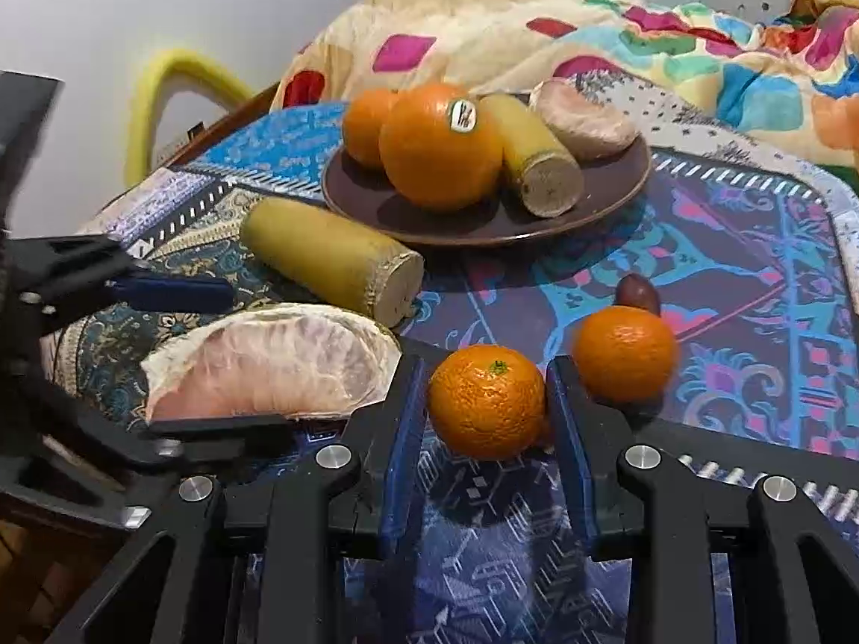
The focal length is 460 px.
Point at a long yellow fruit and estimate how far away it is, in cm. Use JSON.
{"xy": [360, 271], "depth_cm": 17.6}
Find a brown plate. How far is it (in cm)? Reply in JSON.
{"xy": [356, 193], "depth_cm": 26.0}
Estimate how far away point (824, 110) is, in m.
0.43
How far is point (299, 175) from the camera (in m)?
0.32
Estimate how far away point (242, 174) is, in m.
0.33
